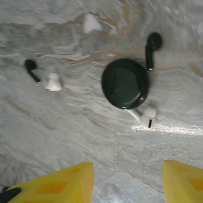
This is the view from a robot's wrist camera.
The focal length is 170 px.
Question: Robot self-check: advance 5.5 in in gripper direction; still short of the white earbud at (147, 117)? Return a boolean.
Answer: False

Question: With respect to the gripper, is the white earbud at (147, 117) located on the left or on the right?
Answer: Right.

